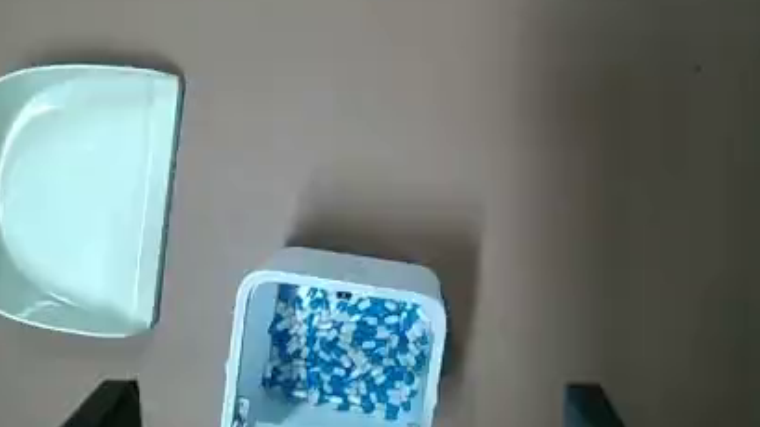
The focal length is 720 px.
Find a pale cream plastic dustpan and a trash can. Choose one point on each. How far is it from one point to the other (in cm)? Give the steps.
Pale cream plastic dustpan: pixel (43, 188), depth ~ 63.4 cm
Trash can: pixel (337, 335), depth ~ 62.0 cm
Offset in the image plane ~ 28.9 cm
Depth offset = 63.4 - 62.0 = 1.4 cm
Straight-line distance = sqrt(offset in the image plane**2 + depth offset**2) = sqrt(28.9**2 + 1.4**2) = 28.9 cm
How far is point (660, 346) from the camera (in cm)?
62.1
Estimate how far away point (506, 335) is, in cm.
62.6
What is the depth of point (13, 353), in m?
0.646
